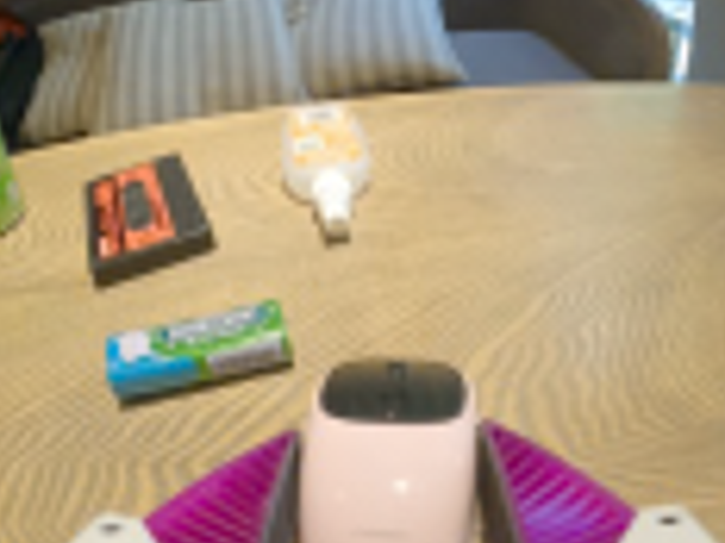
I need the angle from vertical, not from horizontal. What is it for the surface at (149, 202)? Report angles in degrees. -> 88
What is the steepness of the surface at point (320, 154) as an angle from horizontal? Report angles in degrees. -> 2
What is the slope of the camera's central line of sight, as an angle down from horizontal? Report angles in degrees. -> 40
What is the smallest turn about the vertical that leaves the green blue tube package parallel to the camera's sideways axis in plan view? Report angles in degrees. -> 17
